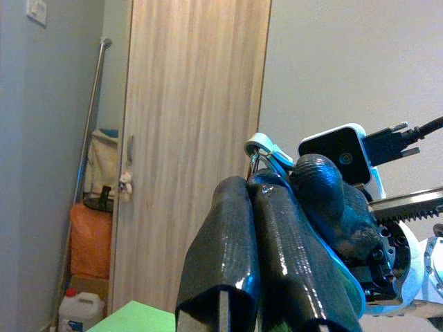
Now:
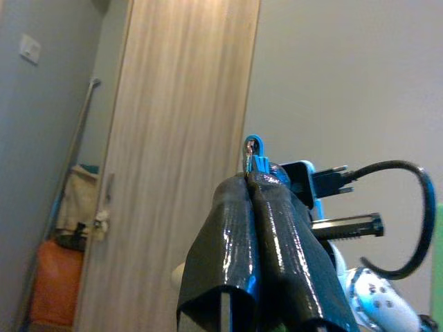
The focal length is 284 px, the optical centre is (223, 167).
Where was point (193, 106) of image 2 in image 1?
[209, 60]
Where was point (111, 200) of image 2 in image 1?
[133, 161]
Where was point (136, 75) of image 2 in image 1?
[147, 29]
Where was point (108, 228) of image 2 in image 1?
[132, 189]
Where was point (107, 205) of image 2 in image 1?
[130, 166]
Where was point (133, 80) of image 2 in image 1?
[144, 36]
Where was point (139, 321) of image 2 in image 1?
[169, 274]
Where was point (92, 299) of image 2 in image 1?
[124, 255]
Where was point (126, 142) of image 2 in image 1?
[143, 102]
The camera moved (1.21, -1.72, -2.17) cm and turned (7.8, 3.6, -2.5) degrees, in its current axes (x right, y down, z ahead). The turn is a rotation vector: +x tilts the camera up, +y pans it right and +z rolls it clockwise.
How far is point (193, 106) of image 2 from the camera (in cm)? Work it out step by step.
In image 1: (209, 60)
Lens distortion: small
Without the rotation = (209, 60) rotated by (-7.8, -3.6, 2.5) degrees = (196, 101)
Shift in y = 101 − 106 = -5 px, too small to triangulate
Estimated depth ≈ 104.9 cm
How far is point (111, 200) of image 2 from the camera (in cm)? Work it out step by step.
In image 1: (133, 161)
Lens distortion: small
Without the rotation = (133, 161) rotated by (-7.8, -3.6, 2.5) degrees = (112, 196)
Shift in y = 196 − 200 = -4 px, too small to triangulate
Estimated depth ≈ 106.1 cm
